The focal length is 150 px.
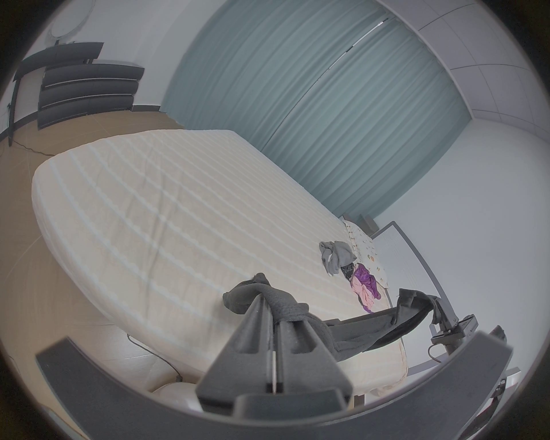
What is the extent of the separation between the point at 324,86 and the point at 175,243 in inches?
70.94

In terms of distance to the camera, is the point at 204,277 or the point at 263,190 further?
the point at 263,190

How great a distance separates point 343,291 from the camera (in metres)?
0.672

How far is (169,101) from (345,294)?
2821 mm

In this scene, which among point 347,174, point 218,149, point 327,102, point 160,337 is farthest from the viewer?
point 347,174

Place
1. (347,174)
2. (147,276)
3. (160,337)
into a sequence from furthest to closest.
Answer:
1. (347,174)
2. (147,276)
3. (160,337)

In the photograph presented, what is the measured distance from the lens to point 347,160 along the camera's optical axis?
4.959 feet

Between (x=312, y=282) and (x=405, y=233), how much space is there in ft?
4.619

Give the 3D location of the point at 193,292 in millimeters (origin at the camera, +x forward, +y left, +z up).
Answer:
(285, 179, -161)

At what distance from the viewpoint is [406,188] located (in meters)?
1.503

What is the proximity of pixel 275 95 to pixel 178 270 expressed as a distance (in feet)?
5.752

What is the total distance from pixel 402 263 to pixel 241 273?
146.7 cm

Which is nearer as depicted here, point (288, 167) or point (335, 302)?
point (335, 302)

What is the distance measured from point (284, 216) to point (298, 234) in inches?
4.66

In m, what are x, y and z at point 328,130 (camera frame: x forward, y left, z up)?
(1.384, -0.577, 0.955)

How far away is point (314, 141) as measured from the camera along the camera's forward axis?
147.9 centimetres

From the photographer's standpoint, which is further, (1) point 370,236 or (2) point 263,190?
(1) point 370,236

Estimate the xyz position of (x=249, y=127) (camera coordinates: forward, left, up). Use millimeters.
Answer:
(1511, 287, 1050)

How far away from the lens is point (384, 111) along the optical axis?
1131 mm

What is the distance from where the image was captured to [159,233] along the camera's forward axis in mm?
311

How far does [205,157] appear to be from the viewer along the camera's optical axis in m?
0.670

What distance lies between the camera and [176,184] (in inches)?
17.44

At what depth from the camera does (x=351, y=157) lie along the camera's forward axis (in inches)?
58.40
